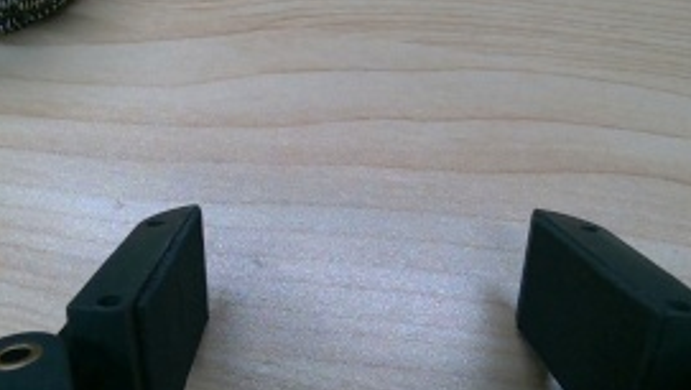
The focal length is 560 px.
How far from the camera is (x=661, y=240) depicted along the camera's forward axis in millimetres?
121

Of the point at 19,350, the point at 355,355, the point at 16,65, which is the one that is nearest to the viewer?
the point at 19,350

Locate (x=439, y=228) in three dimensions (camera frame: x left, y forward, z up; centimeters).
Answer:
(-2.0, 12.0, -0.7)

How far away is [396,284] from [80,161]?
0.076 metres

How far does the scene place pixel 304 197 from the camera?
0.400ft

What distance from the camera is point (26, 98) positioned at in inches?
5.19

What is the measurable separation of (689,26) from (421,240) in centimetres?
10.1

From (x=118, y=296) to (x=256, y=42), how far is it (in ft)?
0.315

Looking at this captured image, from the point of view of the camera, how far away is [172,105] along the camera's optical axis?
13.3 cm

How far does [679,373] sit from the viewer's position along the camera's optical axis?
0.066 meters

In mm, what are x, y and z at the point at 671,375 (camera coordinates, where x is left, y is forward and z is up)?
(-39, 66, -21)

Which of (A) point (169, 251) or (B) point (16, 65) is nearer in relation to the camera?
(A) point (169, 251)

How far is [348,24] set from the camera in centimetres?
15.0

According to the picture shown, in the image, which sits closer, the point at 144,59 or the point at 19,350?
the point at 19,350

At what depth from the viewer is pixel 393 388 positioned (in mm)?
101

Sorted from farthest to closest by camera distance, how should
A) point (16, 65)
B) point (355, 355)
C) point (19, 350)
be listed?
point (16, 65) → point (355, 355) → point (19, 350)

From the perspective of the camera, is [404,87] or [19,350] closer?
[19,350]

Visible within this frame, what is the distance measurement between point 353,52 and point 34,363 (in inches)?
4.29

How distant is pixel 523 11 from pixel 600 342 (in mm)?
108

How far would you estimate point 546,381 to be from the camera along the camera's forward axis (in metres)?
0.104

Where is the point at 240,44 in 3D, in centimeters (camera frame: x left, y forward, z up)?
(2.7, 14.5, 3.9)

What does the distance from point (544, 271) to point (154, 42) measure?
111mm

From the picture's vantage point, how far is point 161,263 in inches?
2.93
